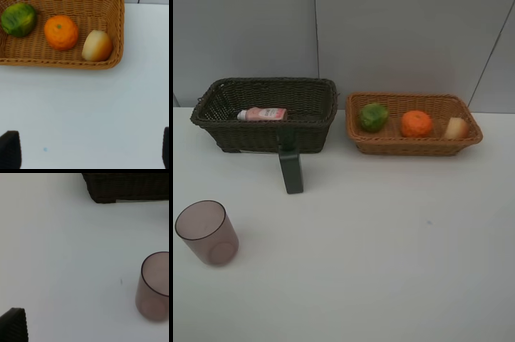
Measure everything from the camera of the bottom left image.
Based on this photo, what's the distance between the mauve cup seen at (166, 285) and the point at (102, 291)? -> 4.0 inches
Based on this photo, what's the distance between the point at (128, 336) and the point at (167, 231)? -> 9.1 inches
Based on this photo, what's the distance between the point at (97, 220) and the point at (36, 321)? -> 9.3 inches
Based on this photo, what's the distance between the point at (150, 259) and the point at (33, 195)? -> 13.2 inches
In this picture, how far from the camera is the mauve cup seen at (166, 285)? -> 14.3 inches
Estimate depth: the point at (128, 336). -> 13.9 inches
